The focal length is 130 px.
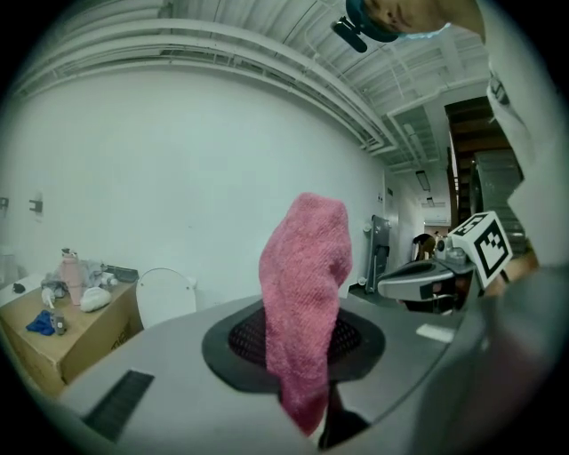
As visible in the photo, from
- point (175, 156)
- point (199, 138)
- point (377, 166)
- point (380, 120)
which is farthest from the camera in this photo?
point (377, 166)

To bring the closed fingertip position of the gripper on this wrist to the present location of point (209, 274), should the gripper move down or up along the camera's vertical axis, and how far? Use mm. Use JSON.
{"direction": "down", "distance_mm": 308}

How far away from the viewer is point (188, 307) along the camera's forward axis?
608 mm

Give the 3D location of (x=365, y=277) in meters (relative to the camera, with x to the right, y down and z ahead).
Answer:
(1.253, 0.816, 1.849)

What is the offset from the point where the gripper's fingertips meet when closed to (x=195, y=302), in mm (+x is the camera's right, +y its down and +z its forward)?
(-534, 393, 520)

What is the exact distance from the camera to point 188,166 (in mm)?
802

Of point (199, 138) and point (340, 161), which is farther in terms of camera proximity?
point (340, 161)

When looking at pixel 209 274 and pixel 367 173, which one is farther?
pixel 367 173

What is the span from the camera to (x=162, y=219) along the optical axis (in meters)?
0.728

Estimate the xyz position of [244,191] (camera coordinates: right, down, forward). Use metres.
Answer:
(-0.328, -0.270, 1.011)

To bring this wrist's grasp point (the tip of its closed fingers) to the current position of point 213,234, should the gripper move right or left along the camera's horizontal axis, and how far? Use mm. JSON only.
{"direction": "left", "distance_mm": 533}

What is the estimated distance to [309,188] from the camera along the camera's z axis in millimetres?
1325

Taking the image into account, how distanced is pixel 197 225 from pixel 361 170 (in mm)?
2188

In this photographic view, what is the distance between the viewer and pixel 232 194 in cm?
96.9

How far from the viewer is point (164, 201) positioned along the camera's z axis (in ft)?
2.406

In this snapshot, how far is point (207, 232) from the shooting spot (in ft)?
2.911

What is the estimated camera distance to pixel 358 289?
5.684ft

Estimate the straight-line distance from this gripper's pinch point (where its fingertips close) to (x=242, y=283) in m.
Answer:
1.054

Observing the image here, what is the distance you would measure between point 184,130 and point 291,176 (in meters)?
0.986

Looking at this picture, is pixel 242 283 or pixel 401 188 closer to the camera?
pixel 242 283

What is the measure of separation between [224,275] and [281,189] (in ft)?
2.800

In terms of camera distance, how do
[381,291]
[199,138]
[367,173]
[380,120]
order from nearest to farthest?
[381,291] → [199,138] → [380,120] → [367,173]

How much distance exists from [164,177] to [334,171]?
5.468 feet

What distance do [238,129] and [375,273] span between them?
7.625 feet

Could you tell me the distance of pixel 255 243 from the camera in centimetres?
106.6

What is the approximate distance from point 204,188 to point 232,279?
0.720m

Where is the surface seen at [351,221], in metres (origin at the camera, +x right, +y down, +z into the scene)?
(0.870, -0.054, 1.673)
